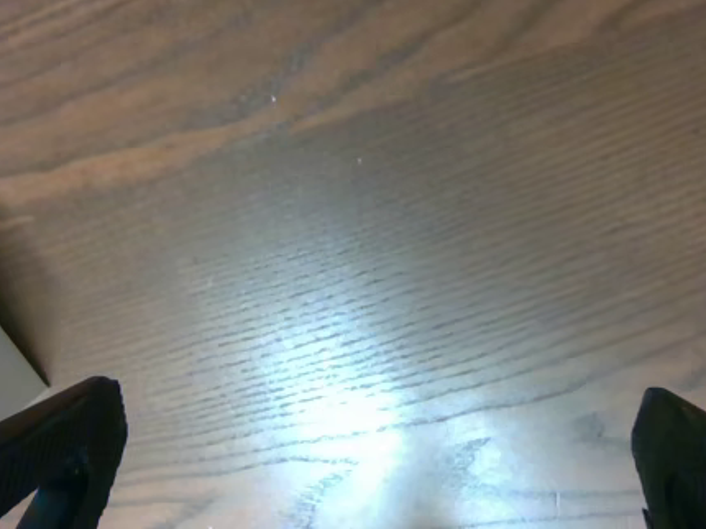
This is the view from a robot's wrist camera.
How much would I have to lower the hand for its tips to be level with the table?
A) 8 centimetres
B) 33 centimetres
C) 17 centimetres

C)

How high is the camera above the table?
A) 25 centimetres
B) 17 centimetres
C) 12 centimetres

A)

